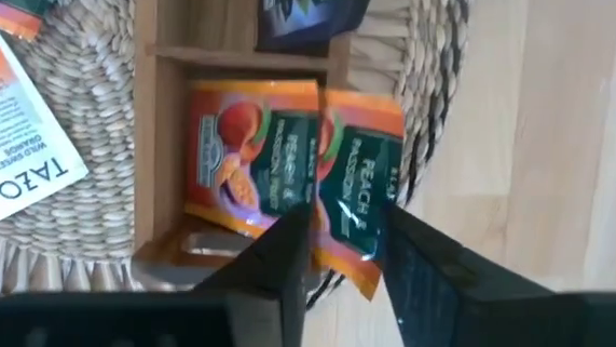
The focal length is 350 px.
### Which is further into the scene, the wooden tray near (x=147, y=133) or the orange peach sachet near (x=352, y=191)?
That would be the wooden tray.

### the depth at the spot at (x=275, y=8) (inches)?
5.8 inches, roughly.

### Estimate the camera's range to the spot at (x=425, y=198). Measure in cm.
19.3 centimetres from the camera.

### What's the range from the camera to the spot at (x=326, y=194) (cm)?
11.7 centimetres from the camera.

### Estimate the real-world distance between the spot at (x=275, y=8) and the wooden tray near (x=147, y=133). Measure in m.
0.074 metres

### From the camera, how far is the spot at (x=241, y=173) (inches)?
Maybe 5.6 inches.

